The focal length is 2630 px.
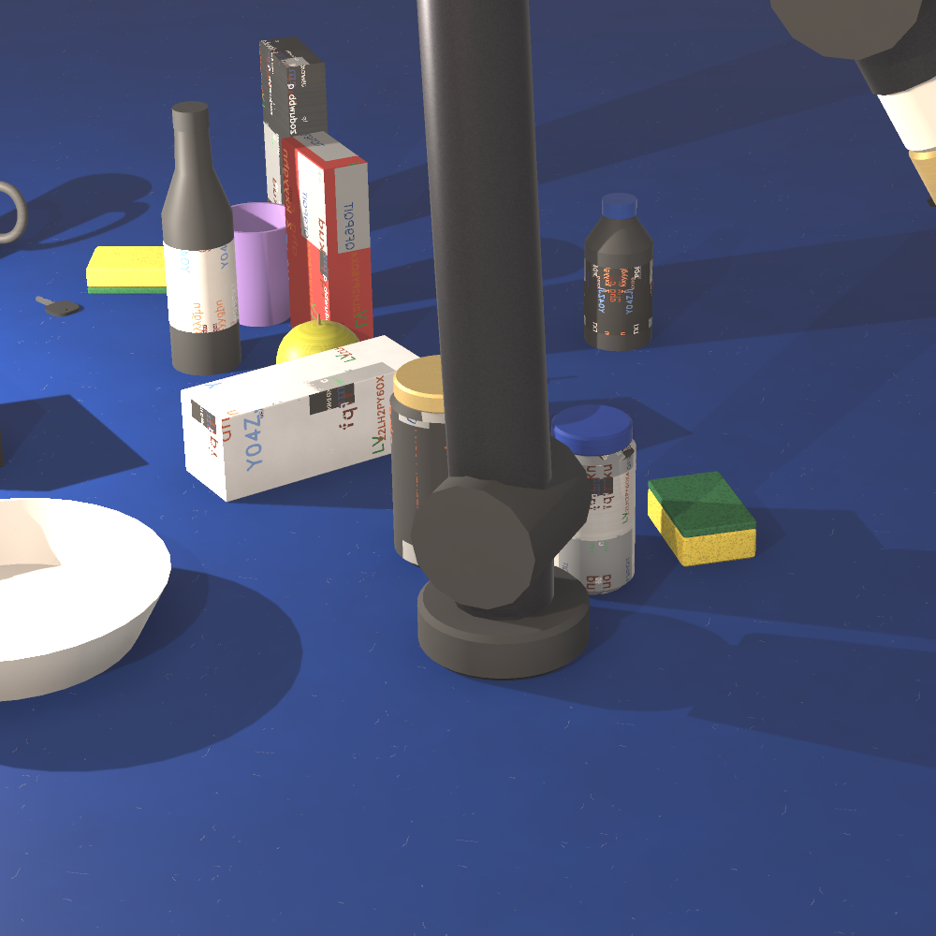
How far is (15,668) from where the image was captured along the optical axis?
5.746ft

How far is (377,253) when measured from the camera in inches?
98.48

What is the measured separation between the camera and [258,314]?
92.15 inches

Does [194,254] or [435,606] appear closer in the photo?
[435,606]

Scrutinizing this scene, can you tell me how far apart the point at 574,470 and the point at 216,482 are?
36.0 cm

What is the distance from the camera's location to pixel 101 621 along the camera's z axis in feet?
6.135

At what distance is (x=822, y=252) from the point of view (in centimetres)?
248.4

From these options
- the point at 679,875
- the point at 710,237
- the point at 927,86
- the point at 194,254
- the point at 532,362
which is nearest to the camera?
the point at 927,86

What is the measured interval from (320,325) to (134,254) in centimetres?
33.5

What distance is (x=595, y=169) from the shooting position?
2.697 m

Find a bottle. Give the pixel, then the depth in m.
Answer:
(618, 278), 2.256 m

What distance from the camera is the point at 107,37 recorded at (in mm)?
3134

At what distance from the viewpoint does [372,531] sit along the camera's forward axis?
199.4cm

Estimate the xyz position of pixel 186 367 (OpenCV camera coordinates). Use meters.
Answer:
(-0.241, -0.086, 2.256)

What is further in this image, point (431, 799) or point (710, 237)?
point (710, 237)

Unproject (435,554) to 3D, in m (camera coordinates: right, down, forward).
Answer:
(-0.022, 0.059, 1.777)

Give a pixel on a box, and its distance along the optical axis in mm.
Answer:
(292, 418), 2045 mm

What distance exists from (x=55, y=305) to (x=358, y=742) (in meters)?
0.800

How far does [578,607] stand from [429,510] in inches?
5.20
